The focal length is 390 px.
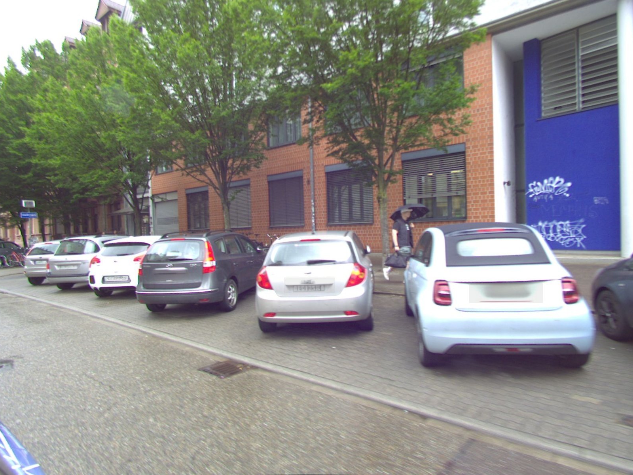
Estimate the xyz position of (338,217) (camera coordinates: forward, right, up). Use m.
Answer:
(16.69, 0.92, 0.84)

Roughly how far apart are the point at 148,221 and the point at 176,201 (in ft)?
10.7

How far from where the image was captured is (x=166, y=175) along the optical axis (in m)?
25.2

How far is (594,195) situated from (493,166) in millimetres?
2903

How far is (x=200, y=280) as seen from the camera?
22.8 feet

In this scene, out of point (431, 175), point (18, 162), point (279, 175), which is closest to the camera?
point (431, 175)

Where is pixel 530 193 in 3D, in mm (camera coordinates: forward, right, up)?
(13091, 7056, 1409)

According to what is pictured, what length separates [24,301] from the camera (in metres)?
10.3

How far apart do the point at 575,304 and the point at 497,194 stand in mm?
9829

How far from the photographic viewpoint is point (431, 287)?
4.17 m

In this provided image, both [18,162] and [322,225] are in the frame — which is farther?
[18,162]

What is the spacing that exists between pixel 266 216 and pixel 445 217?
8.90 metres

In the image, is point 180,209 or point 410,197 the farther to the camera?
point 180,209

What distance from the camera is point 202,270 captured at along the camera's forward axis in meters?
6.86

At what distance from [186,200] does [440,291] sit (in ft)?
72.5

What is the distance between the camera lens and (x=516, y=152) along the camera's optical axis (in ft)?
48.7

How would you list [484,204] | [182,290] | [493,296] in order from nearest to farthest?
[493,296] < [182,290] < [484,204]

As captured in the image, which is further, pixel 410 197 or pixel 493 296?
pixel 410 197

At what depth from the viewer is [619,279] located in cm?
459

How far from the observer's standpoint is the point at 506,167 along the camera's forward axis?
13772 millimetres

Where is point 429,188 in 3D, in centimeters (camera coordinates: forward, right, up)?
(1395, 398, 167)

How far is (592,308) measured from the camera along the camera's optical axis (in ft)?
12.2

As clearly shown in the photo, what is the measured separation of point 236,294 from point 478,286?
516cm
